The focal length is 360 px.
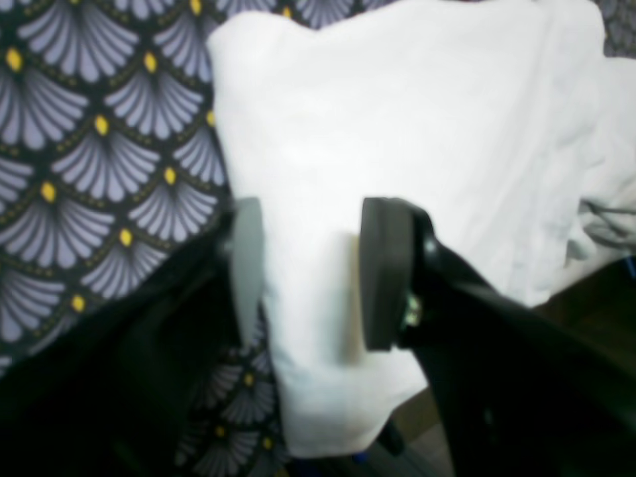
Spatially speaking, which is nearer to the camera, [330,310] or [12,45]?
[12,45]

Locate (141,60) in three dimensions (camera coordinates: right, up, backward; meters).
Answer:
(-0.060, 0.060, -0.121)

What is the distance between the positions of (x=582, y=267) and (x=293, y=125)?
28.5 centimetres

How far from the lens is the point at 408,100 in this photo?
15.4 cm

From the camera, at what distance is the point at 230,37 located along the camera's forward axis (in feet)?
0.422

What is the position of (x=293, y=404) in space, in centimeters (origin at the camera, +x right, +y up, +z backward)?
(-1.1, -7.4, -16.0)

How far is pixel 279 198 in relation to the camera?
0.460 ft

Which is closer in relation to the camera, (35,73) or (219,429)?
(35,73)

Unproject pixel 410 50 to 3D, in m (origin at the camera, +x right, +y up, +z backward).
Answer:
(0.039, 0.079, -0.151)

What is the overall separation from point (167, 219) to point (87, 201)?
0.026m

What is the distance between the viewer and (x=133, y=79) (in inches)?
4.76

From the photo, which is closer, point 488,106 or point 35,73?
point 35,73

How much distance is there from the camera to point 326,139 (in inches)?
5.60

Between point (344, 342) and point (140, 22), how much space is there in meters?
0.142

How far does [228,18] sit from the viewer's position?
5.25 inches

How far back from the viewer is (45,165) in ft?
0.367

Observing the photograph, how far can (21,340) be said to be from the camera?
0.115 m

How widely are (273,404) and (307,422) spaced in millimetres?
22

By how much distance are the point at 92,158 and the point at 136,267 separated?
4.0cm

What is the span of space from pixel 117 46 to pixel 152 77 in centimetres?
1.3

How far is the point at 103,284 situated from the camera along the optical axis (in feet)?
0.413
